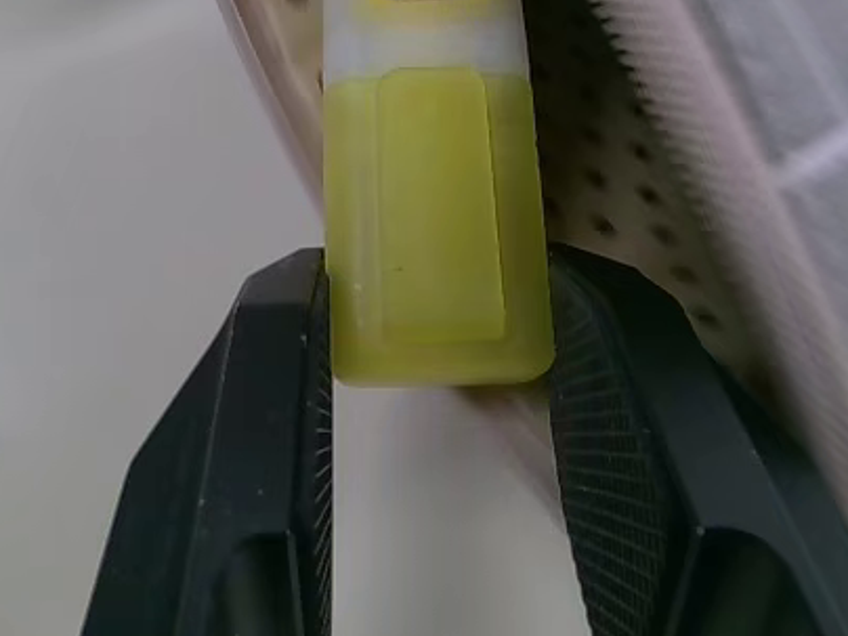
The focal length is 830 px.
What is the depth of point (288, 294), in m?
0.081
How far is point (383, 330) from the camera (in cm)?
8.8
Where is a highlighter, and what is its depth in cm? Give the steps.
Position in the image: (429, 116)
Edges: (324, 46), (525, 32)
Apparent span = sqrt((525 - 324)**2 + (46 - 32)**2) = 201 px
True span ~ 2.3 cm
Depth = focal length * true span / apparent span = 830 * 2.3 / 201 = 9.5 cm
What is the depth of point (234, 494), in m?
0.061
